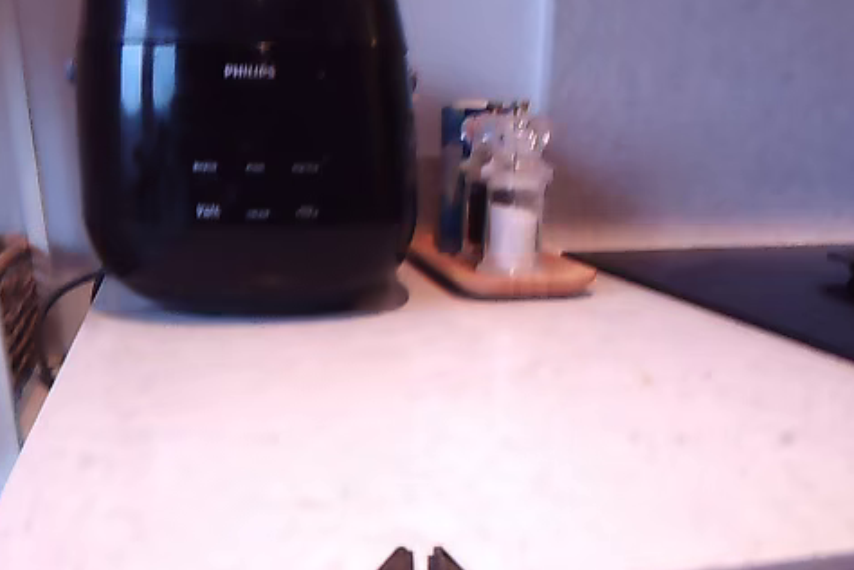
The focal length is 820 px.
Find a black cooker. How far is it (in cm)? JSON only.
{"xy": [245, 136], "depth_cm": 50.3}
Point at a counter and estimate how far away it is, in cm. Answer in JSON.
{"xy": [413, 453], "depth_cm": 34.7}
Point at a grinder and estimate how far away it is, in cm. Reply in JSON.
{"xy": [512, 188], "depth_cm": 64.6}
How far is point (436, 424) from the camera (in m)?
0.379
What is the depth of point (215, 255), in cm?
52.8
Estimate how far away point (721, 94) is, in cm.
91.8
